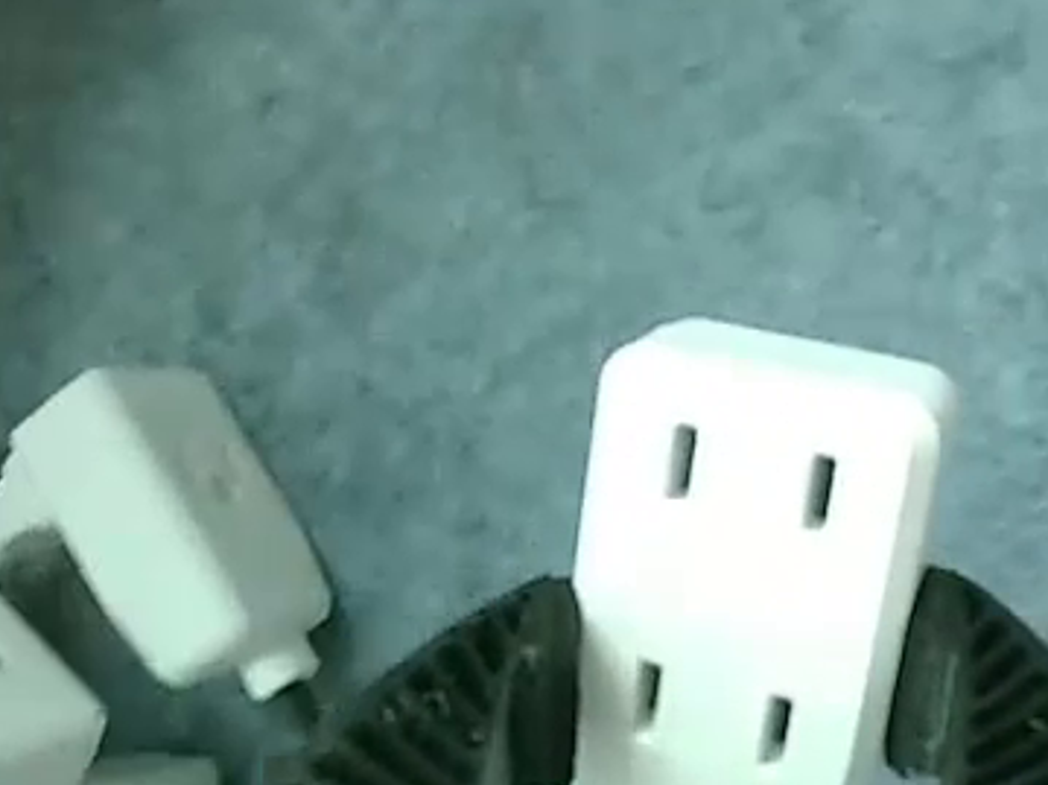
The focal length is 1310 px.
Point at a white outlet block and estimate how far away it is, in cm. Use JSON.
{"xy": [757, 503], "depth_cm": 11.8}
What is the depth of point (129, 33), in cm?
23.5
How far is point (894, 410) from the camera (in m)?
0.114
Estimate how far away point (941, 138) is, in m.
0.195
